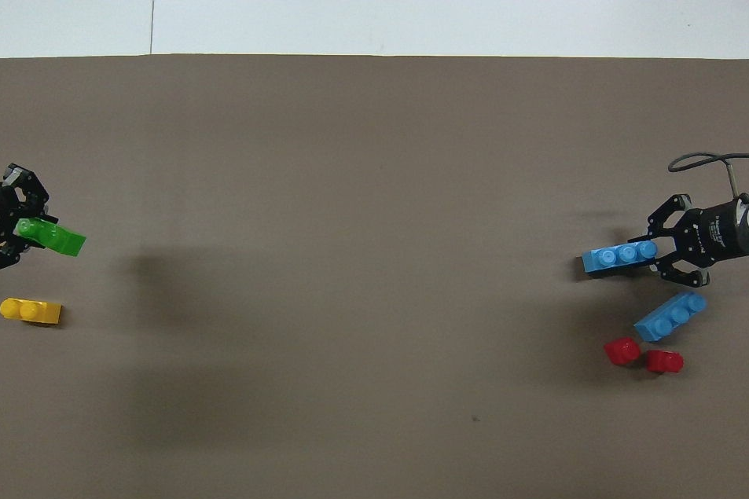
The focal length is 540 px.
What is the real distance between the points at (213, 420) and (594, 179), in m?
0.720
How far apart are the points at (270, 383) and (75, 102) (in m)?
0.566
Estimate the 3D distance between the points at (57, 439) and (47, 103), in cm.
54.5
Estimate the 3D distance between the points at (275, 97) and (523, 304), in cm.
52.7
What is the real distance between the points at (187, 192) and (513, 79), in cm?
56.9
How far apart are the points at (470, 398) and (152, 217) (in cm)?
58.4
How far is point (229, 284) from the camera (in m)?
0.858
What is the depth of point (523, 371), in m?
0.842
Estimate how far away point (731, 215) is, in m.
0.684
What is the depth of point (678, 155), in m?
0.879
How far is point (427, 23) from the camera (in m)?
0.913
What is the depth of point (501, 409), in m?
0.840
